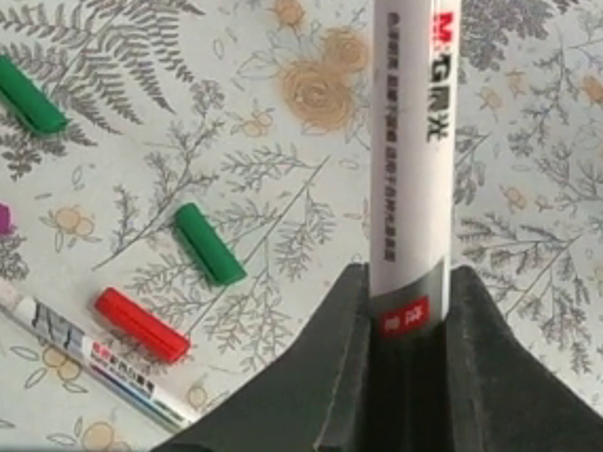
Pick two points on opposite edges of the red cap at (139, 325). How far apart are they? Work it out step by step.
Actual size ~ 4.1 cm
Edges: (98, 297), (182, 354)
Apparent size = sqrt((182 - 98)**2 + (354 - 297)**2) = 102 px
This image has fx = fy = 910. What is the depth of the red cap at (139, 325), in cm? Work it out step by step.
Depth = focal length * actual size / apparent size = 910 * 4.1 / 102 = 36.6 cm
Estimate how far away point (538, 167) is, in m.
0.55
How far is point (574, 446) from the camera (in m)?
0.08
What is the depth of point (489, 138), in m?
0.55
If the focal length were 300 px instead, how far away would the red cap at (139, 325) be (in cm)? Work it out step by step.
Depth = focal length * actual size / apparent size = 300 * 4.1 / 102 = 12.1 cm
